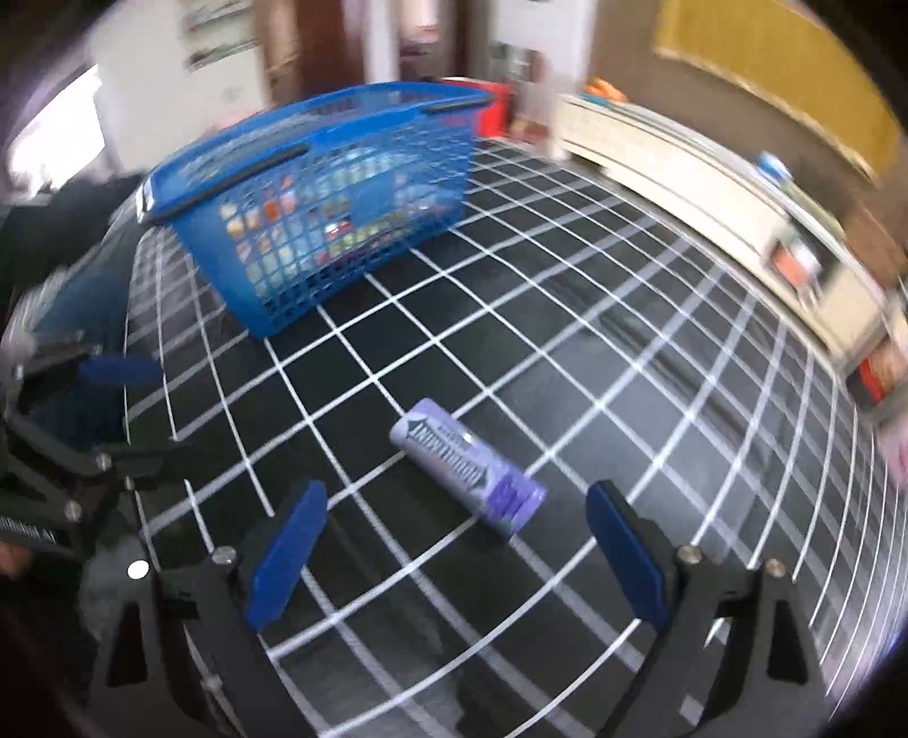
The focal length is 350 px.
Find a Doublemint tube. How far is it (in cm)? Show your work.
Position in the image: (469, 466)
Opposite edges: (402, 417), (531, 518)
Span in pixels = √((531 − 402)² + (518 − 417)²) = 164 px
Real span ≈ 7.6 cm
Distance from the camera = focal length × real span ÷ span in pixels = 350 × 7.6 ÷ 164 = 16.2 cm
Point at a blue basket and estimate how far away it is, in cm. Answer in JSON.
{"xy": [318, 188], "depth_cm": 16.3}
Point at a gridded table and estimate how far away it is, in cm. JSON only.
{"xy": [625, 369], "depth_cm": 21.1}
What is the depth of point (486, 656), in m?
0.12
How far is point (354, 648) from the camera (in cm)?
12.3
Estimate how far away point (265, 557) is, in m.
0.07
